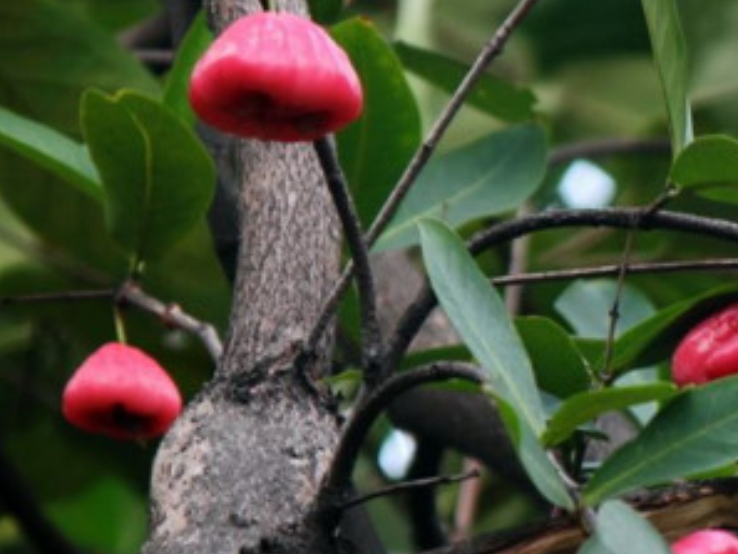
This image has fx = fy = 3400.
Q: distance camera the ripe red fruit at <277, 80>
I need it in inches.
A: ~34.8 inches.
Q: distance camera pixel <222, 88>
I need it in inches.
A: ~35.1 inches.
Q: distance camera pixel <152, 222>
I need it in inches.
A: ~42.0 inches.
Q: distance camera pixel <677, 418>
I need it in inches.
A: ~32.6 inches.
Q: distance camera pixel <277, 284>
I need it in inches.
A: ~38.6 inches.
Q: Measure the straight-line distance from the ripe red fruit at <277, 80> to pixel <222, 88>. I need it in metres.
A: ~0.017 metres.
